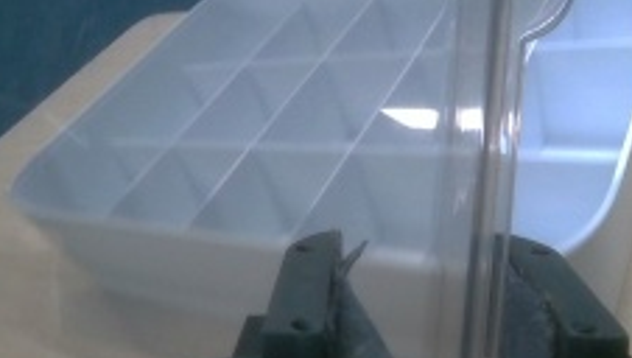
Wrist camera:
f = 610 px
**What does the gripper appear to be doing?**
It seems to be handling the clear plastic lid of a storage box, either opening or closing it.

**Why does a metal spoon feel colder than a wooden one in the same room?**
Metal conducts heat away from your hand faster than wood does, so it feels colder even at the same temperature.

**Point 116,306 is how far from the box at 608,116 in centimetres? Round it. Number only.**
25

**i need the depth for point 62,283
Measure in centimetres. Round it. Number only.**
21

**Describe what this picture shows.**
A pale plastic box divided into compartments sits on a light, wood-toned surface, with a clear plastic panel in front of part of it. Two dark gripper fingers reach in from the bottom of the view. The compartments that can be seen look empty.

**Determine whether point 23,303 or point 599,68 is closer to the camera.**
point 23,303

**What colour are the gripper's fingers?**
They are dark grey, close to black.

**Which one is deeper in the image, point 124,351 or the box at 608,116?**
box at 608,116

